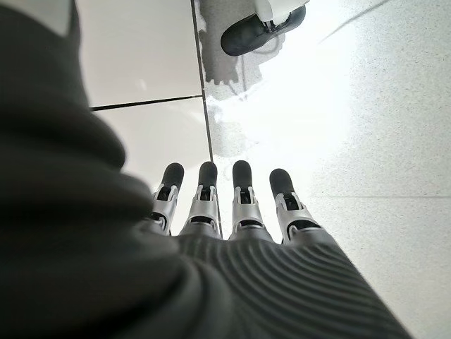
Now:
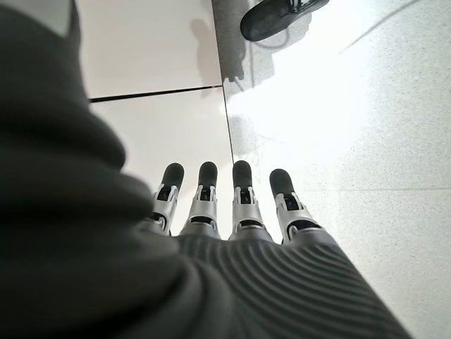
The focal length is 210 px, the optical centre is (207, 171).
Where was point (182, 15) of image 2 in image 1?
[167, 32]
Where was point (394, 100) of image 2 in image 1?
[358, 113]
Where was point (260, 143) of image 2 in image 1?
[240, 149]
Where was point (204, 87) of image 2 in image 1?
[187, 97]
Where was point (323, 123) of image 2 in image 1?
[296, 132]
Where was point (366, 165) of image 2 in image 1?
[334, 170]
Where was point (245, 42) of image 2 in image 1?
[225, 56]
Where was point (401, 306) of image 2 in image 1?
hidden
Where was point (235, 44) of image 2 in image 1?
[216, 57]
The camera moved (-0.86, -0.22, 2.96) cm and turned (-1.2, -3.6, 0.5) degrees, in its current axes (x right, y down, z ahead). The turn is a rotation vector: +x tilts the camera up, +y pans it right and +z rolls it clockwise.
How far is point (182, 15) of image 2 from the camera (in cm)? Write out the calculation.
Same point in image 1: (167, 32)
Lens distortion: small
Corrected for the turn = (167, 32) rotated by (1.2, 3.6, -0.5) degrees = (179, 27)
Shift in y = 27 − 15 = 12 px
Pixels from centre = 27 − 171 = -144 px
Depth = (focal length × move down − pixels from centre × move ahead) ÷ shift = (210 × (-0.22) − (-144) × 2.96) ÷ 12 = (-46.2 − (-426.24)) ÷ 12 = 380.04 ÷ 12 = 31.7 cm
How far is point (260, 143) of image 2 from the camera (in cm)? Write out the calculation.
Same point in image 1: (240, 149)
Lens distortion: small
Corrected for the turn = (240, 149) rotated by (1.2, 3.6, -0.5) degrees = (254, 144)
Shift in x = 254 − 260 = -6 px, too small to triangulate
Depth by eye ≈ 51.3 cm
